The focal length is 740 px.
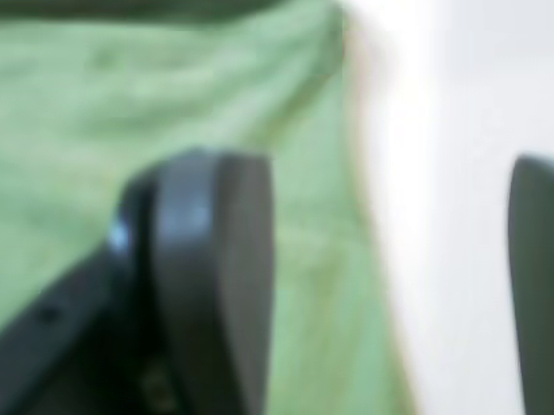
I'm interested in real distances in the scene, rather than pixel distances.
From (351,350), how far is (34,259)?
10.2 centimetres

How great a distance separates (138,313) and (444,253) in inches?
6.82

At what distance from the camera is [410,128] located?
0.255m

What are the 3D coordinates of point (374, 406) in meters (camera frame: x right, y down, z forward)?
(0.032, 0.064, 0.232)

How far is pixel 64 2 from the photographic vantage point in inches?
10.25

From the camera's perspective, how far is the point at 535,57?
26.4 centimetres

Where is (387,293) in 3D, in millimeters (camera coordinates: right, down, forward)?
(37, 28, 240)

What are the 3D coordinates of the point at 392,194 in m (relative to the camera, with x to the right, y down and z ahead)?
(0.040, -0.004, 0.249)

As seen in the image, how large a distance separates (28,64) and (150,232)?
7.32 inches

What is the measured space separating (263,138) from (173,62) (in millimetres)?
39

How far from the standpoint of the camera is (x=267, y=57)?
25.9 cm

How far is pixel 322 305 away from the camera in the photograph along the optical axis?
23.9cm

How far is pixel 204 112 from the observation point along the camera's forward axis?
253mm

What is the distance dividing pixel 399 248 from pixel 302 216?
34mm

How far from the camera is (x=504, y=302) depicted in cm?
24.1

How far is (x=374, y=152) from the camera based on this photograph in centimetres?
25.2

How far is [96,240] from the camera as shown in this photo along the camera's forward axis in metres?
0.242
